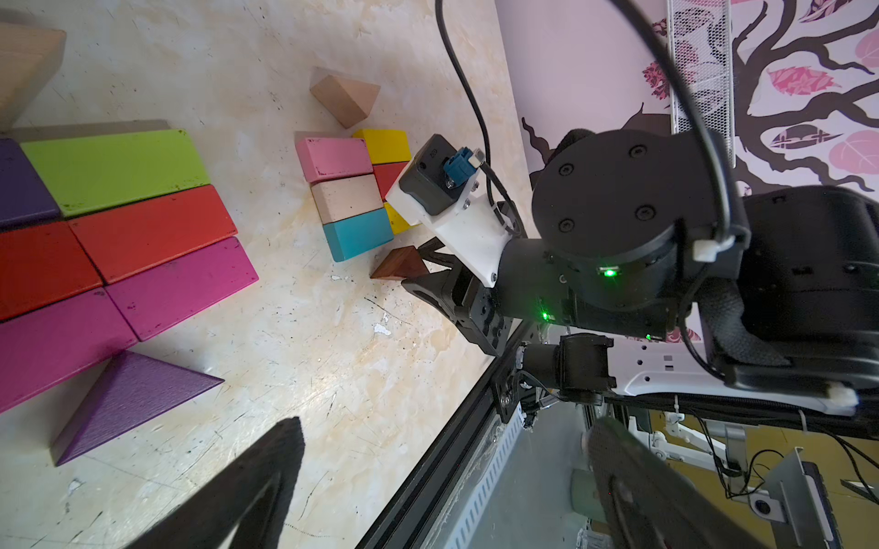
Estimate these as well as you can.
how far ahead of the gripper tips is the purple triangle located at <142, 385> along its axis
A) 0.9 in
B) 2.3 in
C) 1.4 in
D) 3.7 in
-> C) 1.4 in
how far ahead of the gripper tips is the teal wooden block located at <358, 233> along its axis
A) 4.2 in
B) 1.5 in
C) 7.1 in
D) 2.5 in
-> C) 7.1 in
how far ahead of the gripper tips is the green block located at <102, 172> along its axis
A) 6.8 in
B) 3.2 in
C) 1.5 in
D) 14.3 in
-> B) 3.2 in
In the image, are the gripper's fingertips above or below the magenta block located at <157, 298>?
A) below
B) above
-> A) below
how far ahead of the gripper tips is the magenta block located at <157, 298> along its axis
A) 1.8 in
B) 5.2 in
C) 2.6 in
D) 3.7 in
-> C) 2.6 in
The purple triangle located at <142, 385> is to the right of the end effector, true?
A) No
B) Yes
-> A) No
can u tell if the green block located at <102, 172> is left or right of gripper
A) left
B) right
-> A) left
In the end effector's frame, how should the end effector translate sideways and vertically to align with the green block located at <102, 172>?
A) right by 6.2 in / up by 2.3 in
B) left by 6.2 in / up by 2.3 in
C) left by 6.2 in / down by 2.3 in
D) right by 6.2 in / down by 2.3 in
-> B) left by 6.2 in / up by 2.3 in
